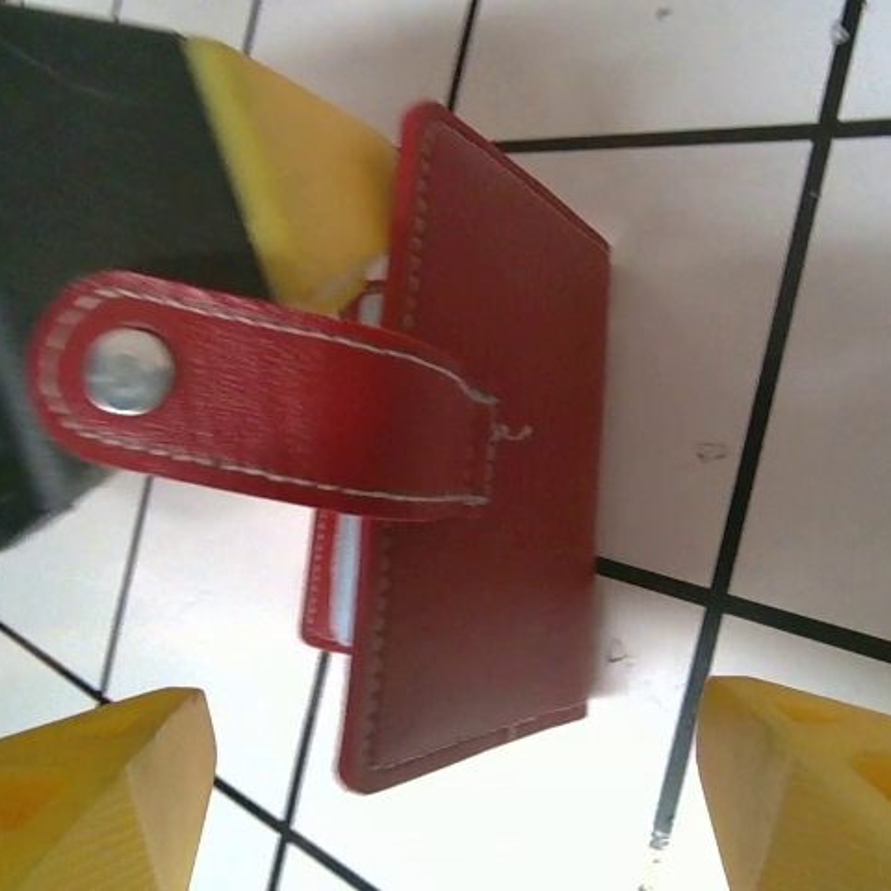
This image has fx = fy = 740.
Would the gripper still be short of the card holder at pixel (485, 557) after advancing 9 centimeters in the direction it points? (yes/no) No
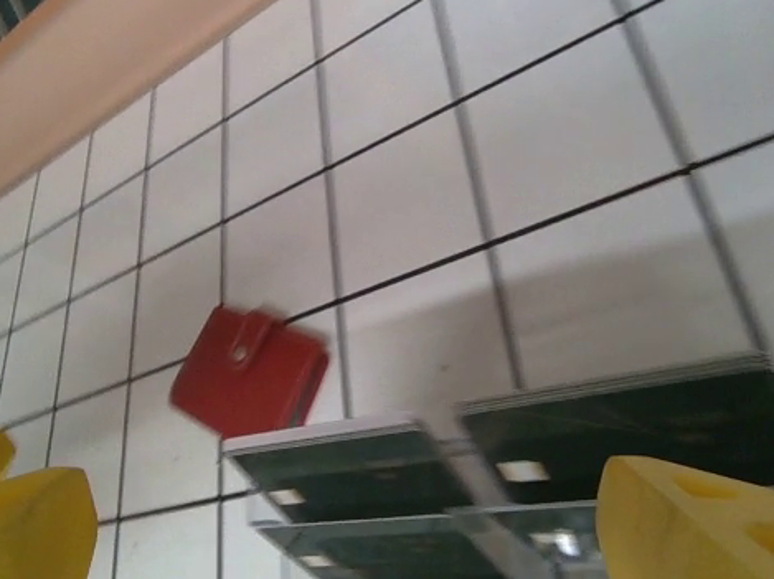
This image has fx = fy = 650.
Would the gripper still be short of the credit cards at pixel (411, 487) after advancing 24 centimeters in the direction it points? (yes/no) No
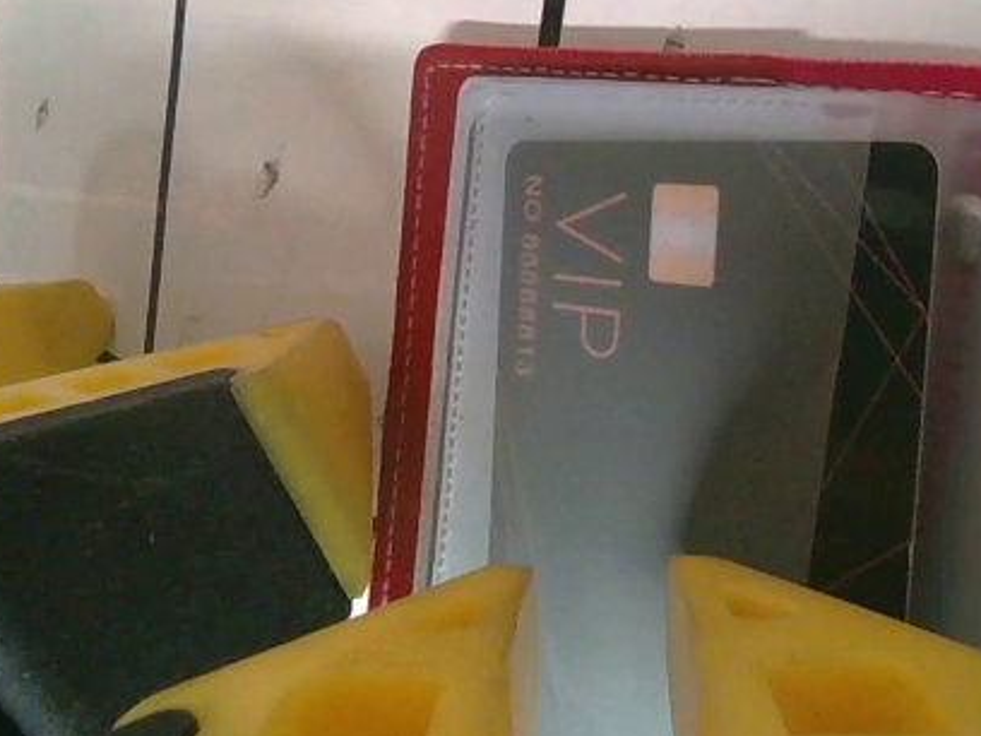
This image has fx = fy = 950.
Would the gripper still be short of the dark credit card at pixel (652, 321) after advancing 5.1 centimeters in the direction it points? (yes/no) No
